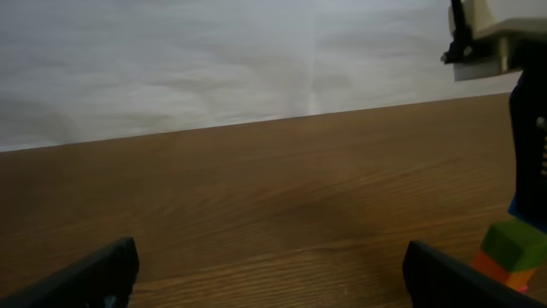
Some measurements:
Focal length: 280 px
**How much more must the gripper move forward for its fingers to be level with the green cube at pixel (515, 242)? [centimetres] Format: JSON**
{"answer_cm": 9.5}

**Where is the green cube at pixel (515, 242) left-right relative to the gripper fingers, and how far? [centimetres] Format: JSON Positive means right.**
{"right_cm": 17.9}

